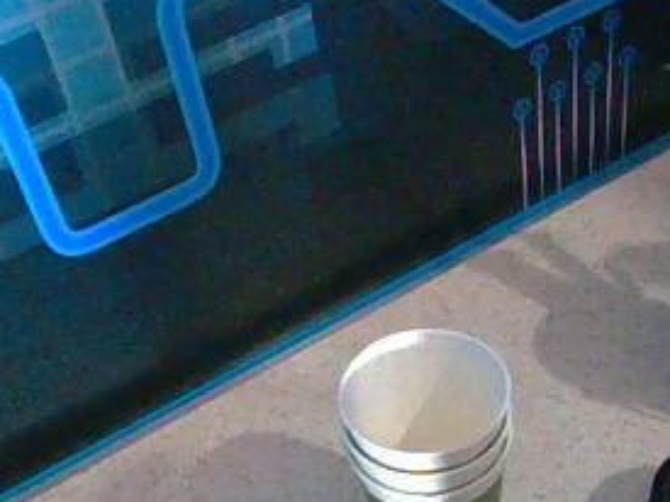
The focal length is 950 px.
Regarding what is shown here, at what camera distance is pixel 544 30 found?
0.772 metres

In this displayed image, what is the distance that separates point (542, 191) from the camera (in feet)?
2.798

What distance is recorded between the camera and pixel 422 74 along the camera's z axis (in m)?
0.726

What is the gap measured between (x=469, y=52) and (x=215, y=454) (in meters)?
0.352

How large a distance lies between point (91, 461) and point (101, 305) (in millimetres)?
118

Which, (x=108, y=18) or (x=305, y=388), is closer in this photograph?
(x=108, y=18)

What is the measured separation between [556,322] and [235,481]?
266 millimetres

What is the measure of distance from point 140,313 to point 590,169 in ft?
1.415

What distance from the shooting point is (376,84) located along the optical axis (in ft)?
2.313

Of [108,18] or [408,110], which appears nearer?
[108,18]

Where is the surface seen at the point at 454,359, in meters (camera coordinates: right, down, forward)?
(0.063, 0.058, 0.510)

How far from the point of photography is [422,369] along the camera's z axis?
51.6 centimetres

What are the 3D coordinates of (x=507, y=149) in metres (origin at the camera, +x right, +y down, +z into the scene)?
(0.140, -0.080, 0.807)

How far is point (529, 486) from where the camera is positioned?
60.2 cm

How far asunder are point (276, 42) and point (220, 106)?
0.181 ft

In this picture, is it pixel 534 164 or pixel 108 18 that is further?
pixel 534 164

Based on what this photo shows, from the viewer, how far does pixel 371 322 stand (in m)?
0.749

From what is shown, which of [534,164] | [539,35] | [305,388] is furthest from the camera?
[534,164]

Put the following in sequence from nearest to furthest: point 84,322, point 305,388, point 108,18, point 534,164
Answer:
point 108,18
point 84,322
point 305,388
point 534,164

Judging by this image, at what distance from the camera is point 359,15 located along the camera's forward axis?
672mm

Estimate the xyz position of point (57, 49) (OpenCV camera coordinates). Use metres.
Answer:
(-0.165, -0.118, 0.567)

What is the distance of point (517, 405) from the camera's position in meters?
0.657

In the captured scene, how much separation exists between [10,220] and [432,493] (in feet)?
1.034
